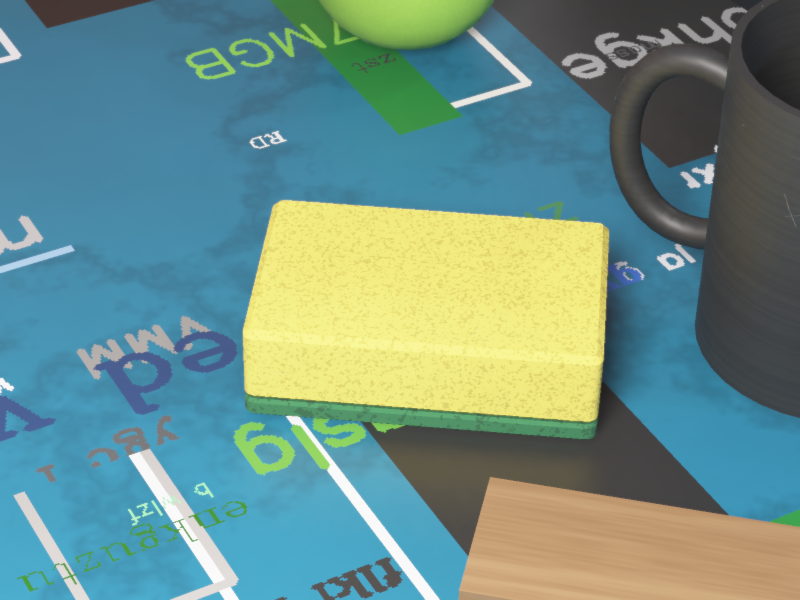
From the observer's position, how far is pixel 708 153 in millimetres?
786

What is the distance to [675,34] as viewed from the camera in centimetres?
84.6

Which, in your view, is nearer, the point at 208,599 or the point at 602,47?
the point at 208,599

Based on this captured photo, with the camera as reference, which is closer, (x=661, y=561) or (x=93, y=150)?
(x=661, y=561)

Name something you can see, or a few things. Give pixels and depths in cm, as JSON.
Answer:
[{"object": "mug", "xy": [743, 198], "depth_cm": 65.0}]

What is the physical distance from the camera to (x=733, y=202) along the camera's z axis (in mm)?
656

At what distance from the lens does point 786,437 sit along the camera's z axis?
0.671 m

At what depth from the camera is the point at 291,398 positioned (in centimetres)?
66.9

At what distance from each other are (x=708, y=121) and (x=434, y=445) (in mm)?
199

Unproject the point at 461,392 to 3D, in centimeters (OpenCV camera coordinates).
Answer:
(1.8, 2.7, 66.1)

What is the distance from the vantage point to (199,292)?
720 millimetres

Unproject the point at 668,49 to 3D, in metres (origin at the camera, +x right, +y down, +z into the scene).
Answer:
(0.080, -0.075, 0.673)

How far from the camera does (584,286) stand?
0.675 meters

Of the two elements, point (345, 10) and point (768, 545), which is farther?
point (345, 10)

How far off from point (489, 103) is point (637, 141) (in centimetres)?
11.9

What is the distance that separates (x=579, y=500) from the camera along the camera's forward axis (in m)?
0.603

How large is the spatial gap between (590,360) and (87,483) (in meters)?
0.149

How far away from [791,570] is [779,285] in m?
0.102
